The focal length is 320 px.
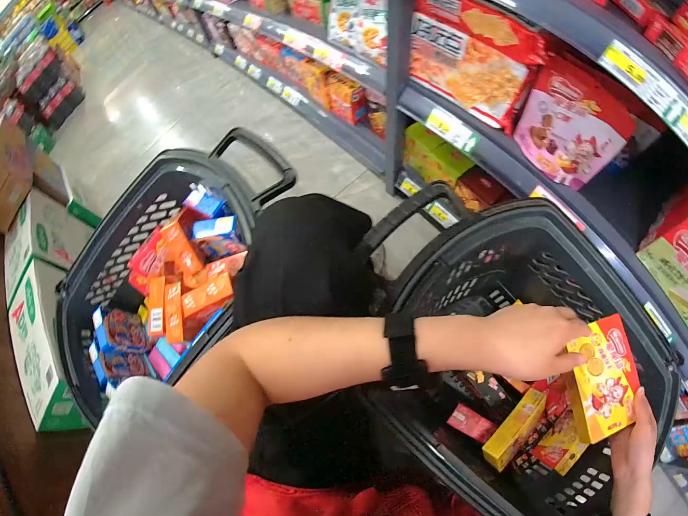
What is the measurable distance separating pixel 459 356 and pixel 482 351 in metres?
0.020

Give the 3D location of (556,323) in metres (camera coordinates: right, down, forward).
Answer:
(0.177, 0.053, 0.221)

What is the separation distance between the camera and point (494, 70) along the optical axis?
36.1 cm

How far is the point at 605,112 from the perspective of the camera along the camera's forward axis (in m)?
0.274

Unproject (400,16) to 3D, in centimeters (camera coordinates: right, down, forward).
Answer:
(6.4, -35.3, 36.1)

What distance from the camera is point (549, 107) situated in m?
0.335

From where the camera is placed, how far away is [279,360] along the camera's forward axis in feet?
0.756

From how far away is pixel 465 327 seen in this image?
226 millimetres

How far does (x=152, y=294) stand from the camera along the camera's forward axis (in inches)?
19.69

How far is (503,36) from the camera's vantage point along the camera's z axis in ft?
0.968

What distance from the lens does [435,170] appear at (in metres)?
0.656

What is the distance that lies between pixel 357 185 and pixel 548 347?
735mm

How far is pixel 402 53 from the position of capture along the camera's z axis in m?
0.424

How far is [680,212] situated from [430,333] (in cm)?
47.3

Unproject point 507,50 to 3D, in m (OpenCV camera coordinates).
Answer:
(0.198, -0.281, 0.313)

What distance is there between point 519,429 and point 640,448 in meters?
0.235

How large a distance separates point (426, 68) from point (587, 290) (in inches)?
17.51

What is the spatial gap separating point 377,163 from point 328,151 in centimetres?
21.8
